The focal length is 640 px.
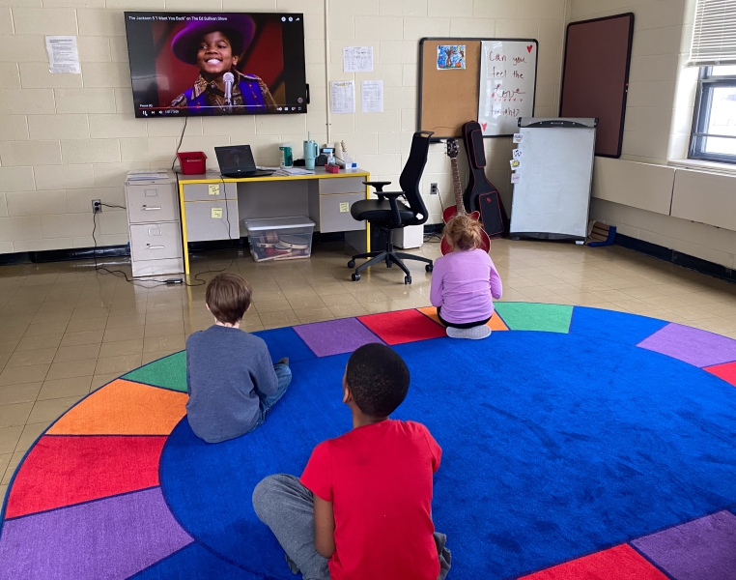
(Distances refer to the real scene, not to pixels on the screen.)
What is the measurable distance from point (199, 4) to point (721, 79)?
13.9 feet

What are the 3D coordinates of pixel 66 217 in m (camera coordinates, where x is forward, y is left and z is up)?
(5.44, 2.56, 0.61)

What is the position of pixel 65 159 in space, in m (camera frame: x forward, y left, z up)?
(5.31, 2.51, 1.08)

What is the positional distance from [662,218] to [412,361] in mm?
3276

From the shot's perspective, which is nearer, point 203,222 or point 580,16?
point 203,222

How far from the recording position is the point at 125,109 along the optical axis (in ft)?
17.6

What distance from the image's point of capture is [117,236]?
5.62m

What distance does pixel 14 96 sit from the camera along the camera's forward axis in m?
5.09

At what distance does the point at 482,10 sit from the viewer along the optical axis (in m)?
6.09

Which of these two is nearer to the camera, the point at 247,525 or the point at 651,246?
the point at 247,525

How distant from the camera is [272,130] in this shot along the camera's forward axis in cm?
575

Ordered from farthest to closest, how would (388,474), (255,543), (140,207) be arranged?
1. (140,207)
2. (255,543)
3. (388,474)

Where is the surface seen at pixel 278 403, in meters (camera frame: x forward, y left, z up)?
(2.94, 0.41, -0.52)

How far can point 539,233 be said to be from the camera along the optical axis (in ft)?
20.6

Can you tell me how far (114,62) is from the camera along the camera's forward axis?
17.3 feet

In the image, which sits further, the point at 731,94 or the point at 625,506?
the point at 731,94

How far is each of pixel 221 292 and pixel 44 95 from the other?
12.0ft

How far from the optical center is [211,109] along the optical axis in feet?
18.0

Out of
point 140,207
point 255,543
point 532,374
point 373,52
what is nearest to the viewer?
point 255,543

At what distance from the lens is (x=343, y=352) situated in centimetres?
354

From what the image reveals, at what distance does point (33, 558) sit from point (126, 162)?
13.4 feet

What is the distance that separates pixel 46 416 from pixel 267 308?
1.68m

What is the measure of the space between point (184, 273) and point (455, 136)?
2.93 metres
